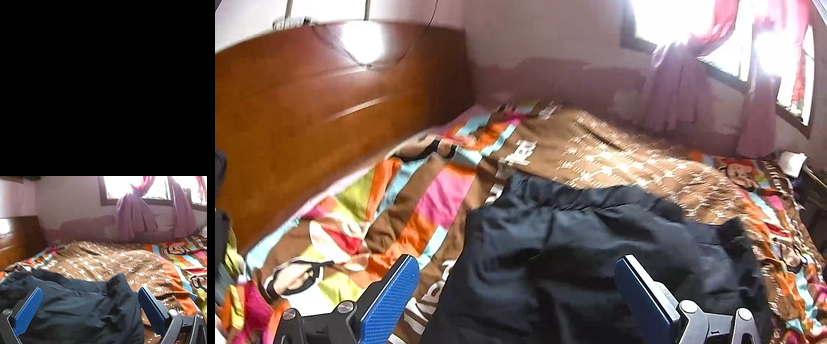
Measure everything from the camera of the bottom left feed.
How much more distant than point (9, 291) is point (99, 227)? [mm] Tell me briefly.
Answer:
My estimate is 1049 millimeters.
In this picture, how far from the camera is point (119, 320)? [mm] Tell me briefly.
Answer:
The camera is 229 millimeters from point (119, 320).
Give the depth of point (120, 214) relative to the camera. [mm] Tell me briefly.
Answer:
1139 millimeters from the camera.
From the camera's point of view, is point (10, 253) or point (123, 191) farther away? Tell me briefly.
Answer:
Point (123, 191) is more distant.
the depth at point (23, 206)? [mm] Tell me briefly.
Answer:
Depth: 1019 millimeters.
Length of the straight line joining point (123, 191) and point (119, 320)? [mm] Tell me briefly.
Answer:
It comes to 1300 millimeters.
